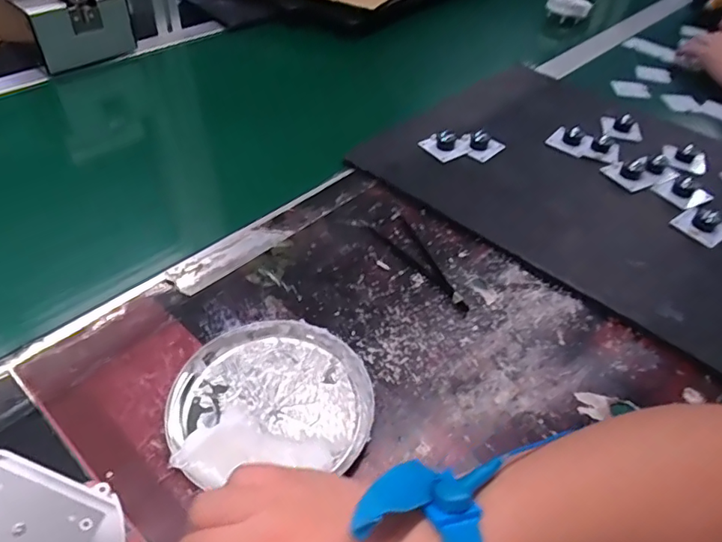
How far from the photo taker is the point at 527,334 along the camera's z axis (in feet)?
1.317

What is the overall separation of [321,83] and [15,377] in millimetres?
692

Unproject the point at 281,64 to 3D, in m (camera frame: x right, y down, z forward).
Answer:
(-0.133, -0.350, 0.884)

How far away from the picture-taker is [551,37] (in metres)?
0.952

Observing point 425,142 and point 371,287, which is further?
point 425,142

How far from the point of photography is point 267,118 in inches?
37.85

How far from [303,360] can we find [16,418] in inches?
7.23

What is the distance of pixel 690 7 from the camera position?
0.964m

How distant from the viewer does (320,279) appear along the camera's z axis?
1.414ft

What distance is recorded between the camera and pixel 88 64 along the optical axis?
68.7 cm

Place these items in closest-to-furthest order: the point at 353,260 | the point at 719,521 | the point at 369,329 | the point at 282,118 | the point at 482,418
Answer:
1. the point at 719,521
2. the point at 482,418
3. the point at 369,329
4. the point at 353,260
5. the point at 282,118

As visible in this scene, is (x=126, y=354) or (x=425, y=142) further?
(x=425, y=142)

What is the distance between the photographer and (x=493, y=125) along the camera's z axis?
2.069 feet

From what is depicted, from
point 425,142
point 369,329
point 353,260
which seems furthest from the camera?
point 425,142

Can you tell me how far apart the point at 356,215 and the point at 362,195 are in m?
0.030

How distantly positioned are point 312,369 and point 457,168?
0.275 metres

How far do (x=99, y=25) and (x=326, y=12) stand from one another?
1.052 ft

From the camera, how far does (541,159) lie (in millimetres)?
577

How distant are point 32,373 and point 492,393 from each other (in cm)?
31.4

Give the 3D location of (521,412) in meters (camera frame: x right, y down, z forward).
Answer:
(0.108, 0.096, 0.353)

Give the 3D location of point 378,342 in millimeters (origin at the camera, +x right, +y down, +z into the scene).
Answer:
(13, 53, 390)

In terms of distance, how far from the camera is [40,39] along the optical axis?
25.01 inches

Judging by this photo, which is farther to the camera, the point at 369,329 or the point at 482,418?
the point at 369,329
